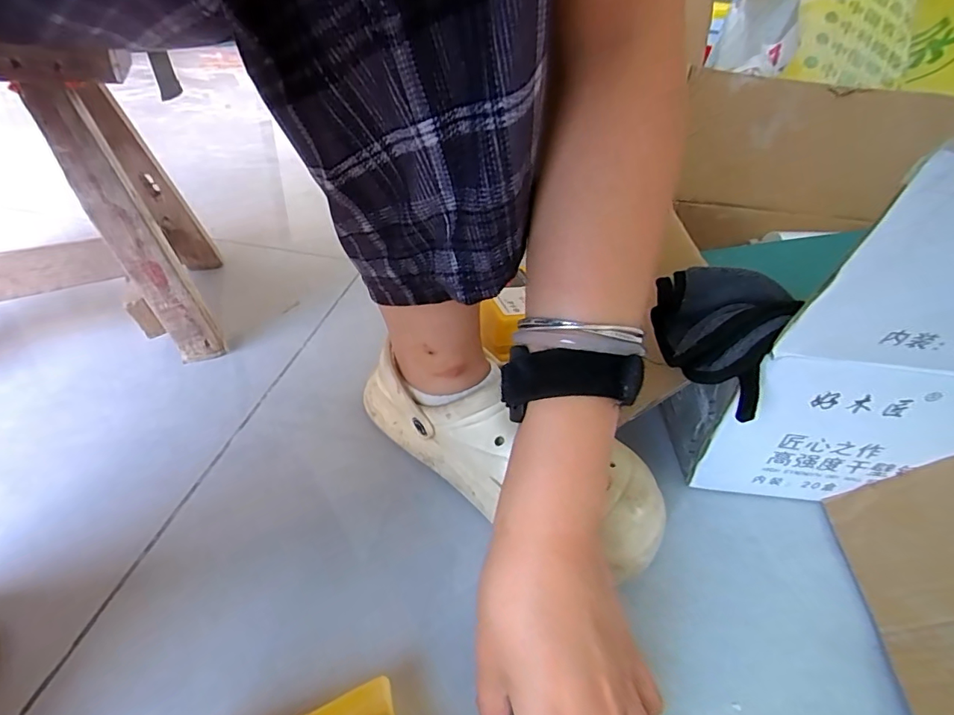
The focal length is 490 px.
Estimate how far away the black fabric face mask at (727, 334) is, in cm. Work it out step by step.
Edges: (745, 269), (695, 383)
True size: about 8.2 cm
Size in the image = sqrt((745 - 695)^2 + (383 - 269)^2) = 124 px
Distance from the camera = focal length * true size / size in the image = 490 * 8.2 / 124 = 32.4 cm
